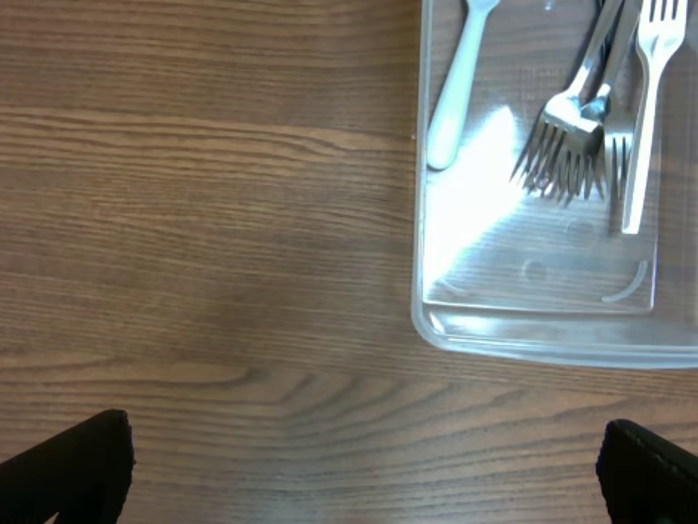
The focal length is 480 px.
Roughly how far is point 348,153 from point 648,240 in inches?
8.19

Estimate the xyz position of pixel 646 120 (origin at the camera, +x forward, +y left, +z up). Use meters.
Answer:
(0.298, -0.190, 0.090)

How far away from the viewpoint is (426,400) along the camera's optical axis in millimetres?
314

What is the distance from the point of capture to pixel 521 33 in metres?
0.314

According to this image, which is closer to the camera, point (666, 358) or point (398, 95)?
point (666, 358)

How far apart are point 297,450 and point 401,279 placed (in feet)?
0.433

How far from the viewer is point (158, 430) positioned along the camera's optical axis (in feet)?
1.048

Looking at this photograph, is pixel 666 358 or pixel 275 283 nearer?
pixel 666 358

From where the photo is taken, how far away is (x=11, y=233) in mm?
324

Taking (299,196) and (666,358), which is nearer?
(666,358)

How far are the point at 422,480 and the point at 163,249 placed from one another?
0.750 feet

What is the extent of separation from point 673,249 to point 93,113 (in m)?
0.395

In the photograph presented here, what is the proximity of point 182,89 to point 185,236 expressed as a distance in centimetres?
9.7

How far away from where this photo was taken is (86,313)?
322 mm

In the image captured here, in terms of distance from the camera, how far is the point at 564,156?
1.019ft

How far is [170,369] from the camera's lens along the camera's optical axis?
0.320 metres

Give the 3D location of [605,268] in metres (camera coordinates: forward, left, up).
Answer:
(0.311, -0.171, -0.004)

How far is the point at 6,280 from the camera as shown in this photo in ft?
1.061

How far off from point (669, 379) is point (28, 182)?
445mm

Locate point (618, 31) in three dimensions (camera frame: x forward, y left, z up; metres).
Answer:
(0.304, -0.176, 0.150)

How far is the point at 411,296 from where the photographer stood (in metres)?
0.303
